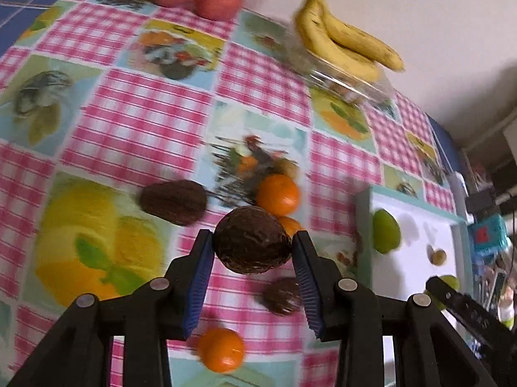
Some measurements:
**Question:** Tell me the width of the dark brown avocado at (250, 239) in the real world. Give it in centimeters. Just the number.
**Answer:** 3.3

**Question:** Can you tell how far the dark brown avocado at (250, 239) is from the camera? Give it in centimeters. Just the number.
**Answer:** 10.6

